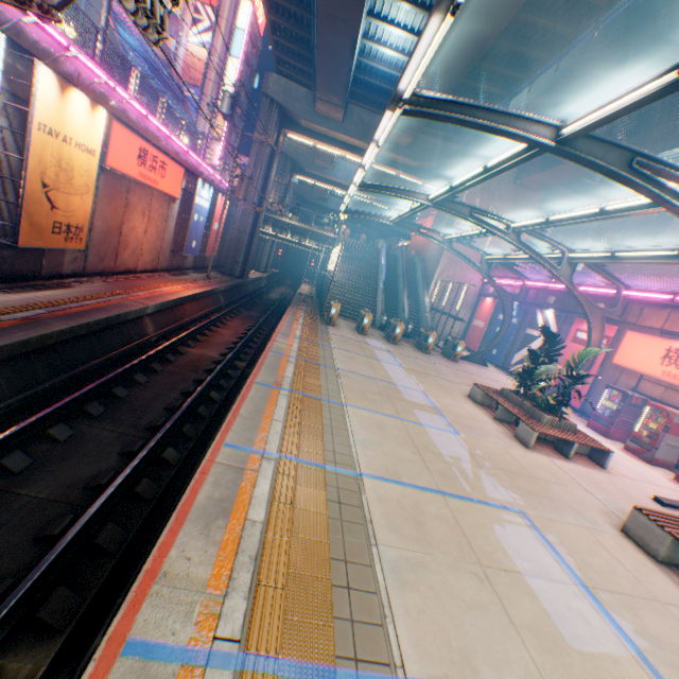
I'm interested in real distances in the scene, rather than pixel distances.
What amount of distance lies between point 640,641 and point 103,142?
1740 cm

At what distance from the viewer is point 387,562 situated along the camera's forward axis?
13.8ft

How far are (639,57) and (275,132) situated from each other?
21929mm

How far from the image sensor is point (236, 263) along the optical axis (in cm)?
2816

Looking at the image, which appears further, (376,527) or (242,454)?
(242,454)

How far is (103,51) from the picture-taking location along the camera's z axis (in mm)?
12281

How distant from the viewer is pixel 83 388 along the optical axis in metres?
8.09

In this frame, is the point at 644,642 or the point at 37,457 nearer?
the point at 644,642

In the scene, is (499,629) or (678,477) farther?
(678,477)

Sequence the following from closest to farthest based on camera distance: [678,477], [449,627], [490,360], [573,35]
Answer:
[449,627], [678,477], [573,35], [490,360]

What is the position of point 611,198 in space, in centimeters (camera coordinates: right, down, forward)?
(1973, -1019, 2461)

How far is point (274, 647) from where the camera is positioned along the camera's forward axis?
294cm

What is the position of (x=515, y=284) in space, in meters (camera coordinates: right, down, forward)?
(12.55, -3.91, 24.27)

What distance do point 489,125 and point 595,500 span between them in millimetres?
8424

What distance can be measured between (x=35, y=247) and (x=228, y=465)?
895 cm

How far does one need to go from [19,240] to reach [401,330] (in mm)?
16589

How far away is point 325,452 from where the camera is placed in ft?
20.6

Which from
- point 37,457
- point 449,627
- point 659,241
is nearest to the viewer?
point 449,627

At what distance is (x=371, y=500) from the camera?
529cm

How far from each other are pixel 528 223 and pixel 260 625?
46.2 feet

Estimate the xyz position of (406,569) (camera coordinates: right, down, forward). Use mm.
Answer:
(831, 2833, 4188)

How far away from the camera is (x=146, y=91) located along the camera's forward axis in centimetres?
3138

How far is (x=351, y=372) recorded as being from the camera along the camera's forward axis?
38.5 feet
